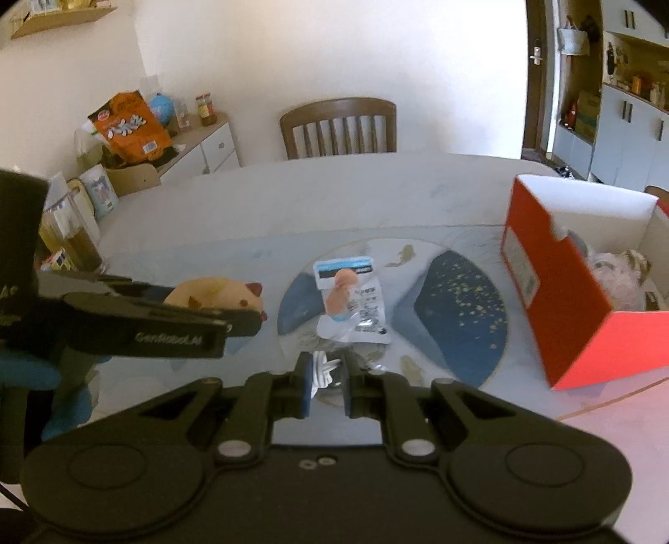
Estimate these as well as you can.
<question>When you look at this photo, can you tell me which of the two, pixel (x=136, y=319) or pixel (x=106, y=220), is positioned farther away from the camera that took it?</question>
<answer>That would be pixel (x=106, y=220).</answer>
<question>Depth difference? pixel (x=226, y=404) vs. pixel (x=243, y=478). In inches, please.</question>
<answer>1.3 inches behind.</answer>
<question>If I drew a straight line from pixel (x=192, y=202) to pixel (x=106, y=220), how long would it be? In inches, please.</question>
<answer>Approximately 11.2 inches.</answer>
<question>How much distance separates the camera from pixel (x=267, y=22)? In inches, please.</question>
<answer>The depth is 33.8 inches.</answer>
